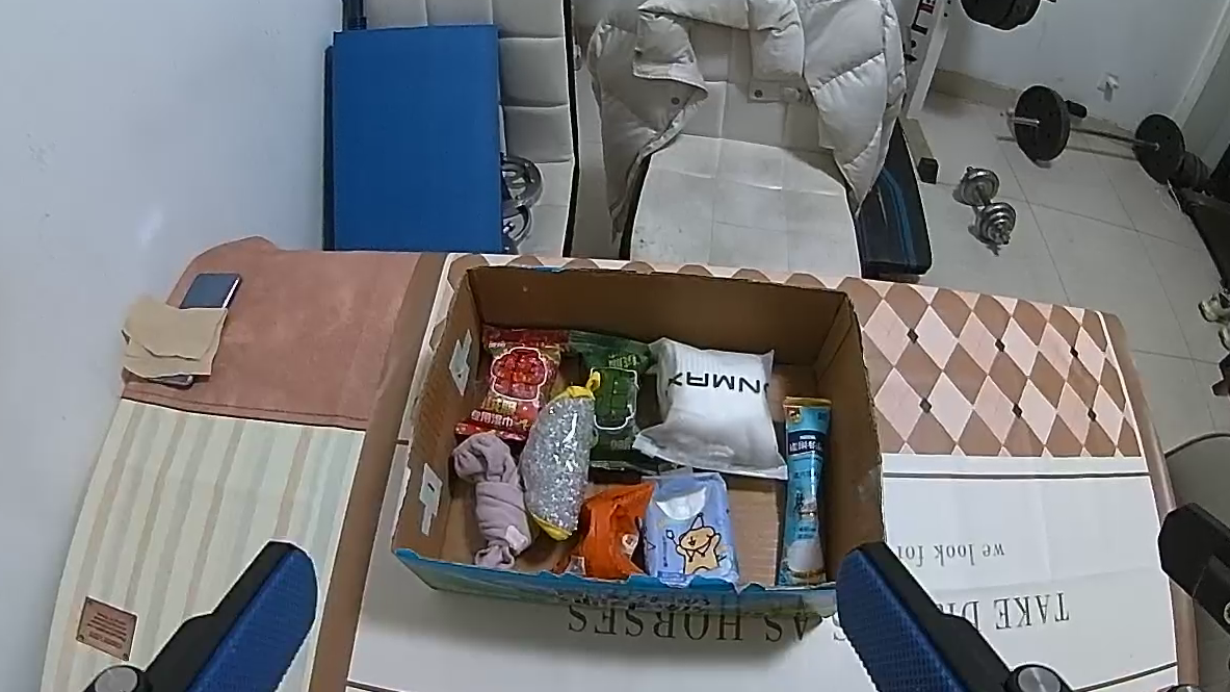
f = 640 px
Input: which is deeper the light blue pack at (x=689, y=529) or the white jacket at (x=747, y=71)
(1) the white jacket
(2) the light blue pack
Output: 1
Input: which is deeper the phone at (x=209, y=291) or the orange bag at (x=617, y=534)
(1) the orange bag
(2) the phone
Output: 2
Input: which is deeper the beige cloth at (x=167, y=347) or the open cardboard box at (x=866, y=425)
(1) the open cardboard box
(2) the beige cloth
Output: 2
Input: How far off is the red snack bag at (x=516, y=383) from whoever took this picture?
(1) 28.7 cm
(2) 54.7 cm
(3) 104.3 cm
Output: 2
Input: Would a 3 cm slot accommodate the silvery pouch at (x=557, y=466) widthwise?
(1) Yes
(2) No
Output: 2
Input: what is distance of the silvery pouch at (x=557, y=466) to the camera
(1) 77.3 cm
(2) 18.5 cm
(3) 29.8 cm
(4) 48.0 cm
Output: 4
